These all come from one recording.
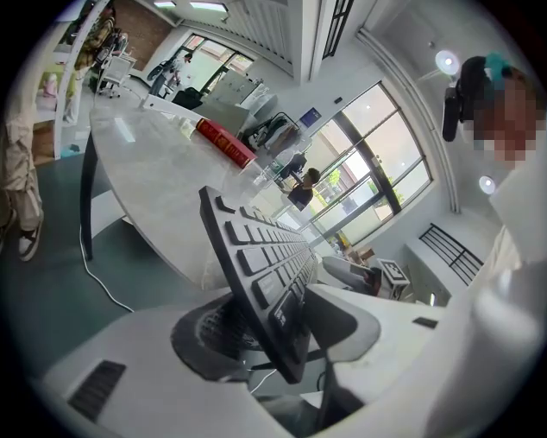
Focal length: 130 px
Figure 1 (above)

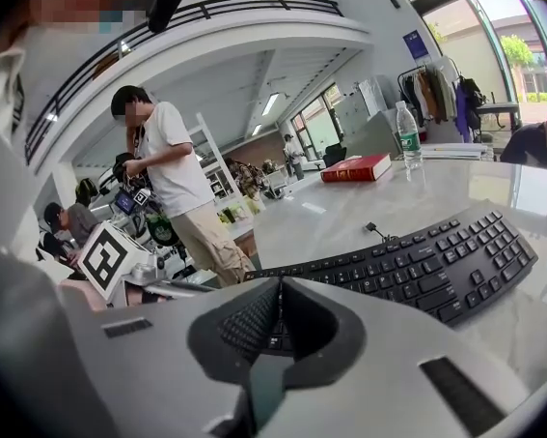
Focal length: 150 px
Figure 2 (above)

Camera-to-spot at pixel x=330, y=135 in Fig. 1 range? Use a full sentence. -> Looking through the camera, the spot at pixel x=330, y=135 in Fig. 1 is about 9.3 feet away.
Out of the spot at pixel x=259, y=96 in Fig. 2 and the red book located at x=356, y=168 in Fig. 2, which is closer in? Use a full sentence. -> Looking at the spot at pixel x=259, y=96 in Fig. 2 and the red book located at x=356, y=168 in Fig. 2, the camera sits closer to the red book located at x=356, y=168 in Fig. 2.
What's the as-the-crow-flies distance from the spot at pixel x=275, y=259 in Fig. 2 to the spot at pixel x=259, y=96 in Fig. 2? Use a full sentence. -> The segment joining the spot at pixel x=275, y=259 in Fig. 2 and the spot at pixel x=259, y=96 in Fig. 2 has a length of 13.1 feet.
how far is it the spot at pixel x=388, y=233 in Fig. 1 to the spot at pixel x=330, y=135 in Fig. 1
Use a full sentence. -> The spot at pixel x=388, y=233 in Fig. 1 and the spot at pixel x=330, y=135 in Fig. 1 are 11.0 feet apart.
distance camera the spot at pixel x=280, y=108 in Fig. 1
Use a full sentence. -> The distance from the camera to the spot at pixel x=280, y=108 in Fig. 1 is 8.2 feet.
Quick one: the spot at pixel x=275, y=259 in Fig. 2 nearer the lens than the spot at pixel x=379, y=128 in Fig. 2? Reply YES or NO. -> YES
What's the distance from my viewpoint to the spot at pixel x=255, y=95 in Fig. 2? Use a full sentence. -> From where the picture was taken, the spot at pixel x=255, y=95 in Fig. 2 is about 9.2 feet away.
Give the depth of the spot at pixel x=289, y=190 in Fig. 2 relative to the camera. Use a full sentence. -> Seen from the camera, the spot at pixel x=289, y=190 in Fig. 2 lies at a depth of 2.7 feet.
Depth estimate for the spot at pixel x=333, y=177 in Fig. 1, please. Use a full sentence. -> Measured from the camera, the spot at pixel x=333, y=177 in Fig. 1 is 10.7 feet away.
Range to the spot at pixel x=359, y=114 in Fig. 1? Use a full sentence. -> Measured from the camera, the spot at pixel x=359, y=114 in Fig. 1 is 8.1 feet away.
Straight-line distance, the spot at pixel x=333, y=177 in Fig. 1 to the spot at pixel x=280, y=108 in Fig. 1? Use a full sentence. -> In the real scene, the spot at pixel x=333, y=177 in Fig. 1 and the spot at pixel x=280, y=108 in Fig. 1 are separated by 7.2 feet, point to point.
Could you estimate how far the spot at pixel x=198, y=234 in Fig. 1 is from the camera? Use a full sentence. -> Measured from the camera, the spot at pixel x=198, y=234 in Fig. 1 is 0.6 feet away.
